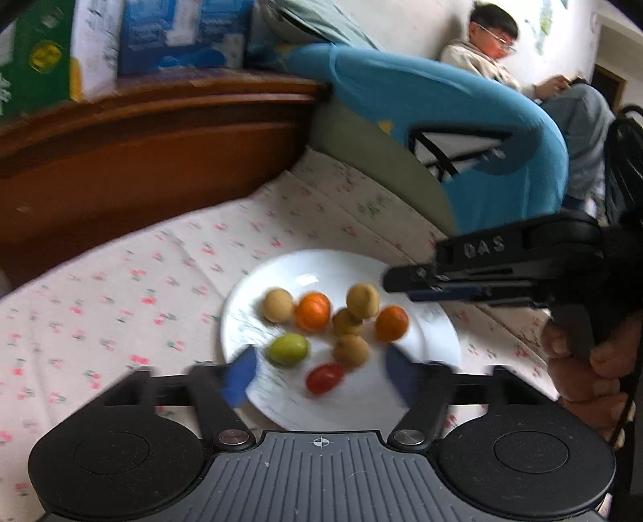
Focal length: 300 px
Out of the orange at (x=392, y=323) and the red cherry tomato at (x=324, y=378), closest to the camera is the red cherry tomato.
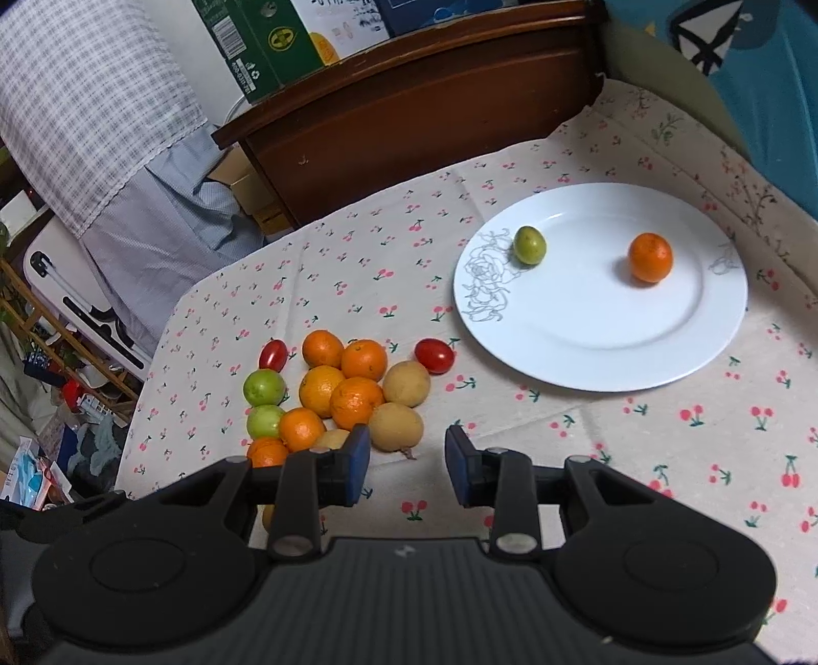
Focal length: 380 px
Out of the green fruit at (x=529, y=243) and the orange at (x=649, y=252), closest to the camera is the orange.
